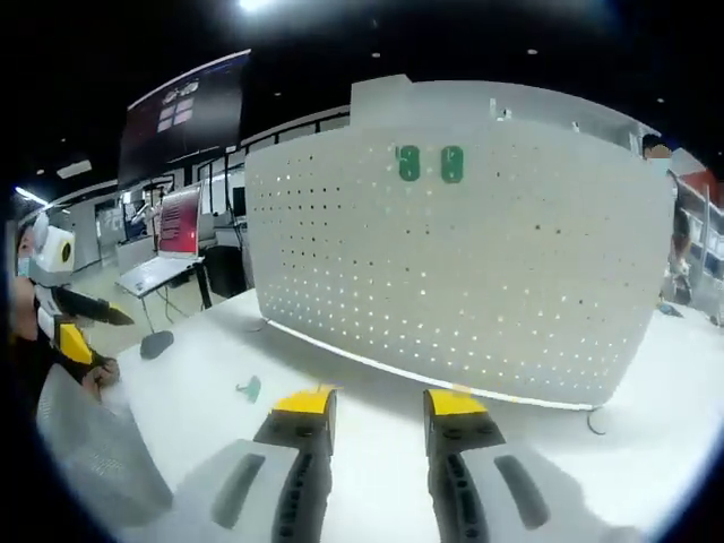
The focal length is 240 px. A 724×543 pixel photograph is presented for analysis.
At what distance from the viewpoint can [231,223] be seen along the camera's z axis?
97.53 inches

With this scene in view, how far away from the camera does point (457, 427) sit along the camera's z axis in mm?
75

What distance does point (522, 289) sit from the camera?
245 mm

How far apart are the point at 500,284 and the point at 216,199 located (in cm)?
626.1

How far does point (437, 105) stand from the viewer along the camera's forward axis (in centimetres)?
221.4

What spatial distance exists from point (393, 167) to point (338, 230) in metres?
0.12

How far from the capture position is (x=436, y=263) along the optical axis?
0.29 m

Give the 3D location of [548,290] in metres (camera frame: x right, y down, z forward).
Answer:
(0.202, 0.014, 0.230)

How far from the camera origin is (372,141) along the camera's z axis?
271 mm

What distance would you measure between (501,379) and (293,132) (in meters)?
4.94

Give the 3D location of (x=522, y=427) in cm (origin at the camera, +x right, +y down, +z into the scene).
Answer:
(20.3, 20.8, 23.9)

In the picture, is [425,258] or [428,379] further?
[428,379]

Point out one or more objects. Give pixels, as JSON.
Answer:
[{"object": "laptop", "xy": [158, 272]}]

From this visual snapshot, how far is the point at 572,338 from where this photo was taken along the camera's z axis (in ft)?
0.74

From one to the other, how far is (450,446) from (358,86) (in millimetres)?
3451

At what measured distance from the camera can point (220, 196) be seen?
4.62 meters

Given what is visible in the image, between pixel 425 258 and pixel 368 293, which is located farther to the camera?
pixel 368 293

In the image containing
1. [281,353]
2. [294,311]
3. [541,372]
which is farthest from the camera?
[294,311]
